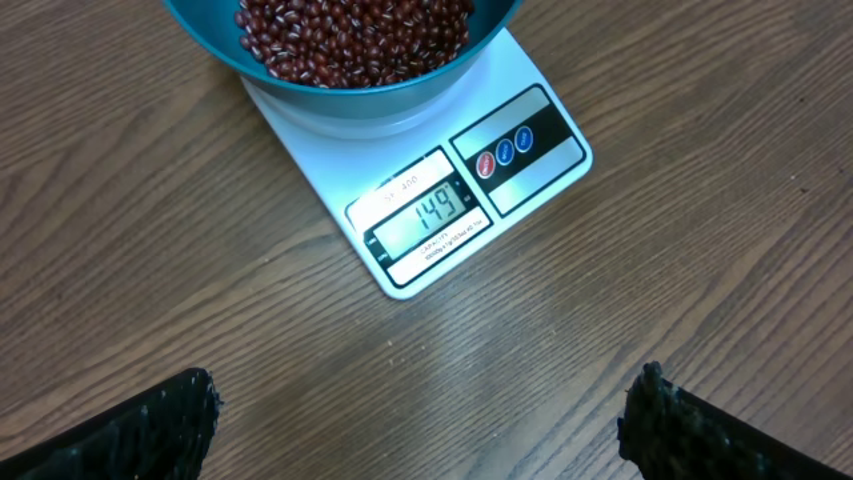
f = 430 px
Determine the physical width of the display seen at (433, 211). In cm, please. 2.0
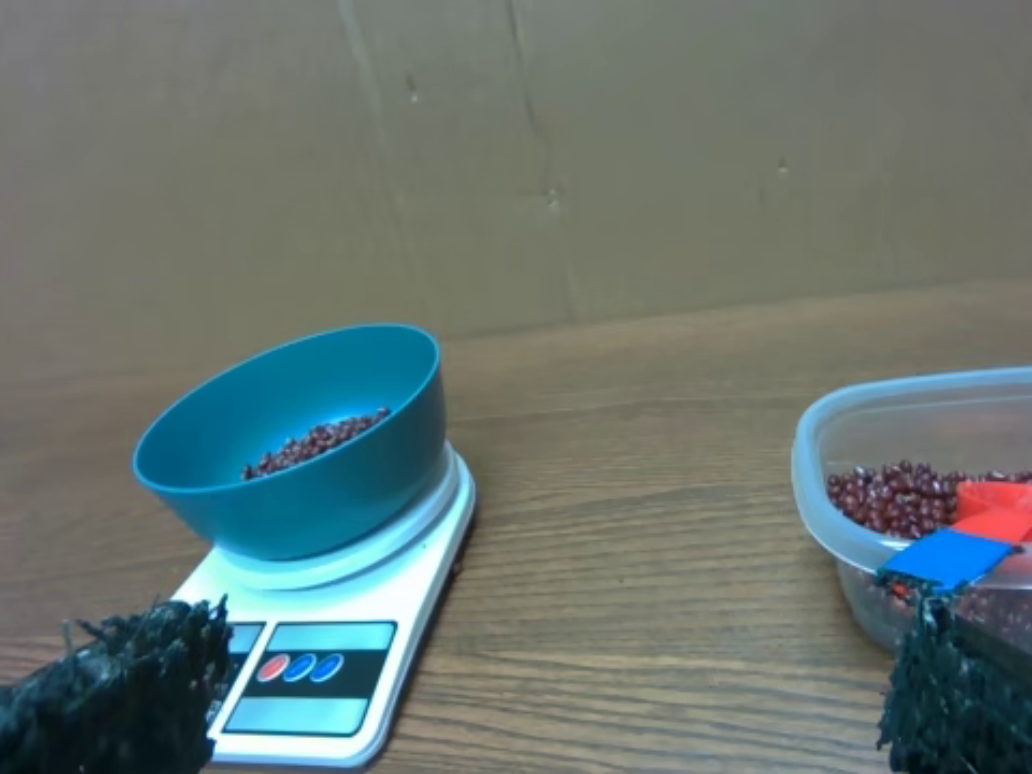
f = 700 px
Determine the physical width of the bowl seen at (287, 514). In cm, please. 13.9
